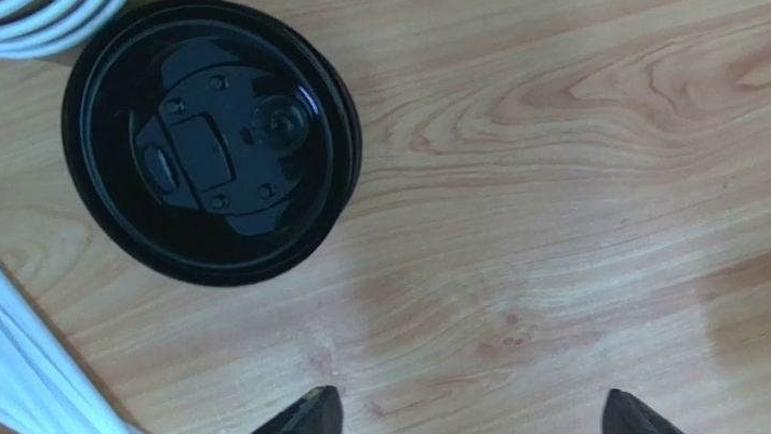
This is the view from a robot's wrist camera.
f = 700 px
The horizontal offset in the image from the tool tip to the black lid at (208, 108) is 9.0 centimetres to the left.
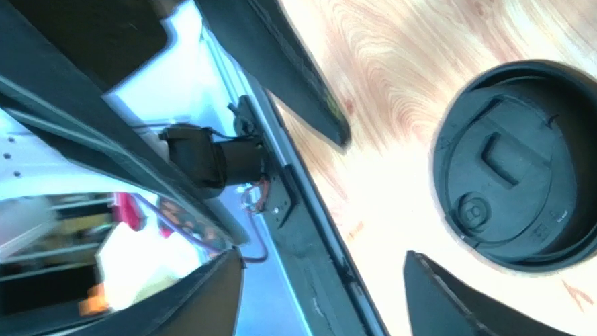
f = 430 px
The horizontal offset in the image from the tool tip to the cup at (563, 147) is 8.3 centimetres to the right.
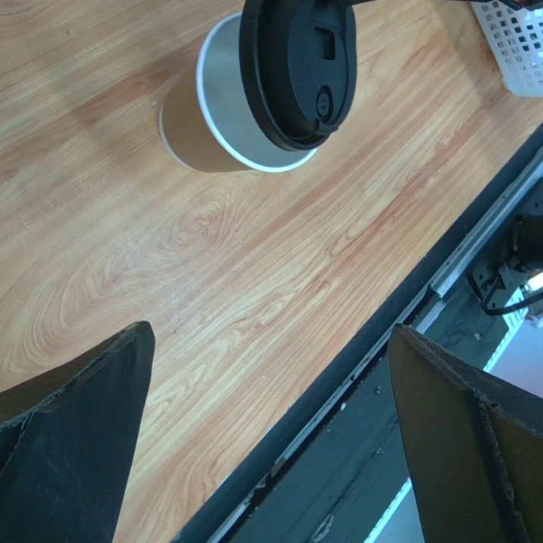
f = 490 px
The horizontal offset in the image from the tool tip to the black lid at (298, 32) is 1.1 centimetres to the right.
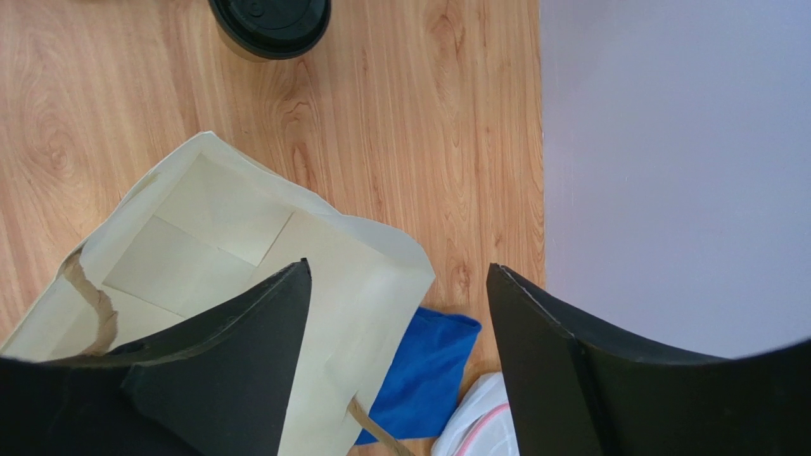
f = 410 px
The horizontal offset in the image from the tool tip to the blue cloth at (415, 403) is 1.9 centimetres to the right.
